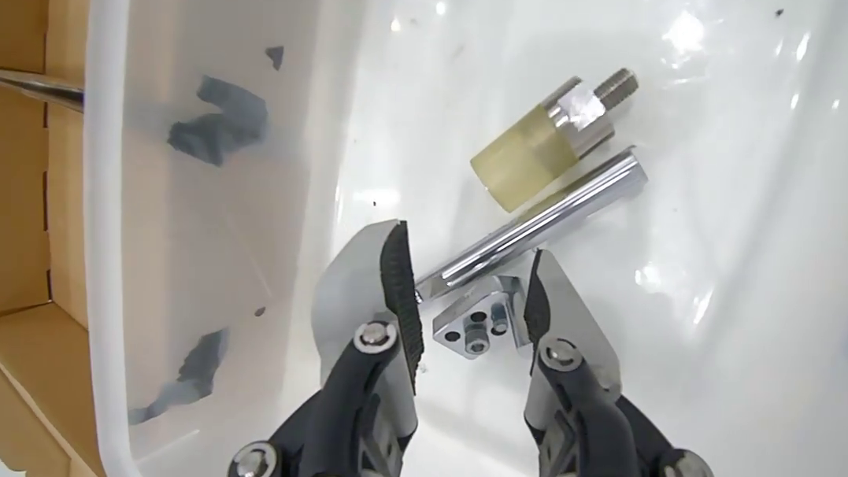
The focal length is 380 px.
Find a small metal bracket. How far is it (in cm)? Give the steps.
Position in the image: (475, 327)
Endpoints: (471, 286), (488, 351)
Size in the image = √((488 − 471)² + (351 − 286)²) = 67 px
True size ≈ 2.7 cm
Distance = focal length × true size / size in the image = 380 × 2.7 / 67 = 15.3 cm
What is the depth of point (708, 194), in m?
0.131
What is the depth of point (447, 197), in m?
0.168
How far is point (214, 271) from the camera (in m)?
0.158
